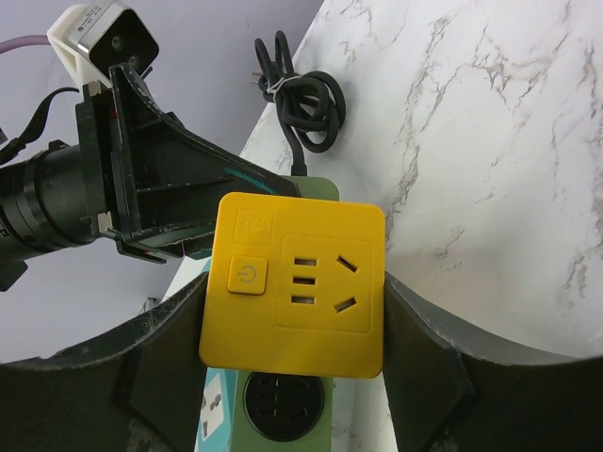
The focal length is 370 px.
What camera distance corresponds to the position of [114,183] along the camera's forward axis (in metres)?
0.180

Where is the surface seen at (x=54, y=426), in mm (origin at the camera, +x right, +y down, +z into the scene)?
(-36, 29, 54)

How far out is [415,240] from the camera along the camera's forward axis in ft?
0.617

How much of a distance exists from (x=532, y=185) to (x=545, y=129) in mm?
24

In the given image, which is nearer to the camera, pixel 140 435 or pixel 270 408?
pixel 140 435

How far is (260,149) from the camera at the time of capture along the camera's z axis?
392mm

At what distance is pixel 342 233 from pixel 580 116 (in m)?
0.105

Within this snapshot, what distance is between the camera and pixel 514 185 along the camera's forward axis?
0.504 feet

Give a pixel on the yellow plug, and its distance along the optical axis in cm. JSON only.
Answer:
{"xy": [297, 283], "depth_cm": 12.0}

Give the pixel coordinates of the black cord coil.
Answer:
(301, 94)

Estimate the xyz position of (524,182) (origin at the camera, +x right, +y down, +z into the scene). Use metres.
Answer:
(0.093, -0.018, 0.151)

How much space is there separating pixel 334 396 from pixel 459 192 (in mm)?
128

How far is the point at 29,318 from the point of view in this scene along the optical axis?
1.839 ft

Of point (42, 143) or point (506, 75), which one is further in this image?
point (42, 143)

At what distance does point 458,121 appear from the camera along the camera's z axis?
0.187 metres

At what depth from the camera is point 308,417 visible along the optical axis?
0.518 ft

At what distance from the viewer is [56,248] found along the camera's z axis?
0.708 ft

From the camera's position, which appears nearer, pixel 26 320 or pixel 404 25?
pixel 404 25

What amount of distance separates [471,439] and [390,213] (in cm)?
15.0
